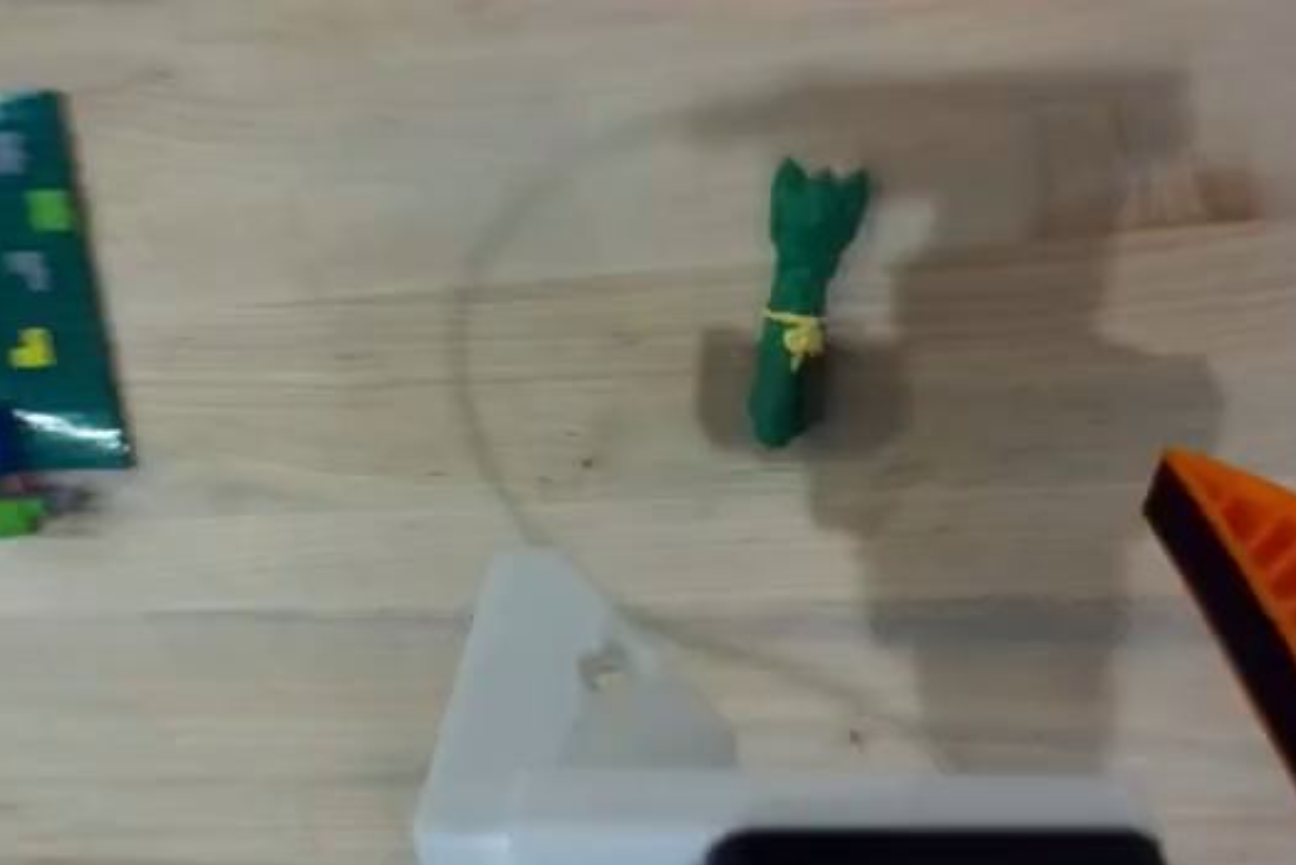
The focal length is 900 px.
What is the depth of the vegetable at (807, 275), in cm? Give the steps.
True size ~ 9.9 cm
Endpoints: (780, 446), (825, 170)
Size in the image = sqrt((825 - 780)**2 + (446 - 170)**2) = 280 px
Depth = focal length * true size / size in the image = 900 * 9.9 / 280 = 31.8 cm
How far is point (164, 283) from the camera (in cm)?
38.5
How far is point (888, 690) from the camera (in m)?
0.372
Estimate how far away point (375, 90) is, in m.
0.353
